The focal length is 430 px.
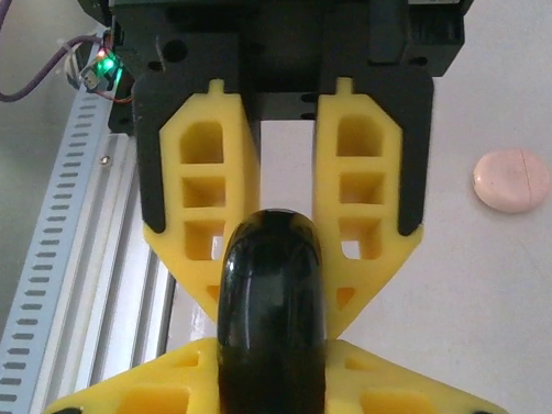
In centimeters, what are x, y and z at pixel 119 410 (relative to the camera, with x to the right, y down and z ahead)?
(-2.5, 3.3, 6.8)

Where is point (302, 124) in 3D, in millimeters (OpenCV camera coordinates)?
(23, -71, 373)

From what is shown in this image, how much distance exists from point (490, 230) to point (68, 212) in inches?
13.25

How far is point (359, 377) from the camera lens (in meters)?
0.07

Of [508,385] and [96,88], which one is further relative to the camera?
[96,88]

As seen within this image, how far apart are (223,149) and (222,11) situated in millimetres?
33

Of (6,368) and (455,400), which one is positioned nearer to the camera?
(455,400)

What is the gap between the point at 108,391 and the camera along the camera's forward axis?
0.07 metres

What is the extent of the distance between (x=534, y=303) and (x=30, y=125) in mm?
460

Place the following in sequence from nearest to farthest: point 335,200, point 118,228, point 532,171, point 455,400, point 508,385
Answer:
point 455,400 < point 335,200 < point 508,385 < point 532,171 < point 118,228

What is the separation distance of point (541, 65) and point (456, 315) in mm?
230

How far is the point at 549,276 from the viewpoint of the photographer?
0.942ft

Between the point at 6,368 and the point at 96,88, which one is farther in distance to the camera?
the point at 96,88

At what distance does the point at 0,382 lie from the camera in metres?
0.31

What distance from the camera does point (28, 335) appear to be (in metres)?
0.32

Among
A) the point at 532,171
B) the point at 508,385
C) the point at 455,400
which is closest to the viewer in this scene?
the point at 455,400

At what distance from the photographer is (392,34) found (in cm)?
9.8

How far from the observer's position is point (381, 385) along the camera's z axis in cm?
7.1

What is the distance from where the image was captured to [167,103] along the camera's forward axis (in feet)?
0.33

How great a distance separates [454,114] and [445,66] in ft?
0.81

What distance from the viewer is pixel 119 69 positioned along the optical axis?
42.2 centimetres

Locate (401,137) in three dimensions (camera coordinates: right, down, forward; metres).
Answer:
(0.029, -0.016, 0.099)

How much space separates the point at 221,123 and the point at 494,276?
259mm
